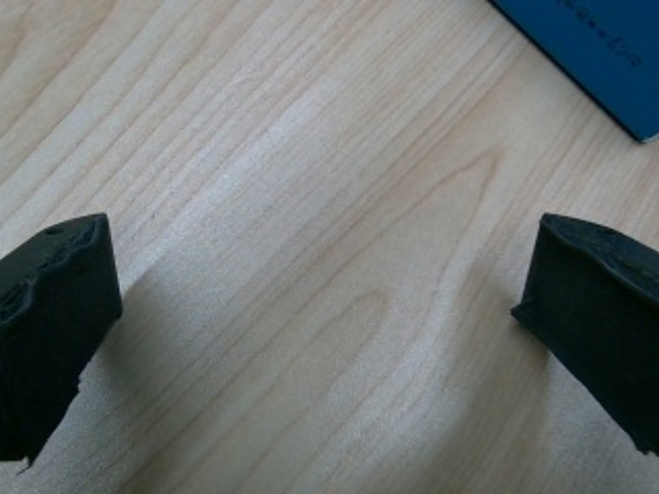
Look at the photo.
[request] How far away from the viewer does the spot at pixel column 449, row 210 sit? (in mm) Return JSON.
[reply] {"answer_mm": 113}
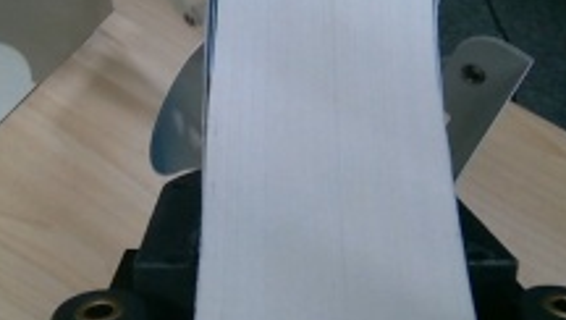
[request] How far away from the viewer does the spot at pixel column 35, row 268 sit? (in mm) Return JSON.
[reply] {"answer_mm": 326}
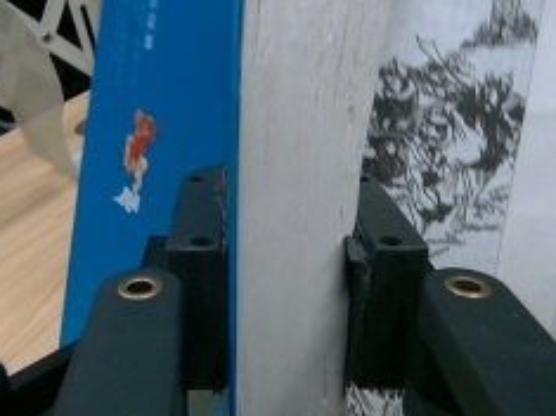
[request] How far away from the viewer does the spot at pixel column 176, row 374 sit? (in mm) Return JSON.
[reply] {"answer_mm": 58}
